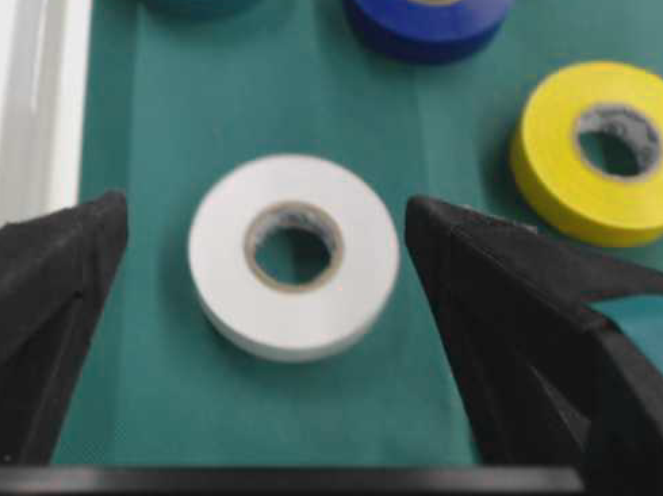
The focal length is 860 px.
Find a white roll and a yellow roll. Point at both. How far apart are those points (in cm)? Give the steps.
White roll: pixel (284, 323), depth ≈ 30.1 cm
Yellow roll: pixel (600, 208), depth ≈ 32.4 cm
Gap in the image plane ≈ 12.6 cm
Depth gap = 32.4 - 30.1 = 2.3 cm
Distance = sqrt(gap in the image plane^2 + depth gap^2) = sqrt(12.6^2 + 2.3^2) = 12.8 cm
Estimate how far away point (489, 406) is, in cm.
12.9
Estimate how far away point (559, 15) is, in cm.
39.1
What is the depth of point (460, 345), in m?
0.141
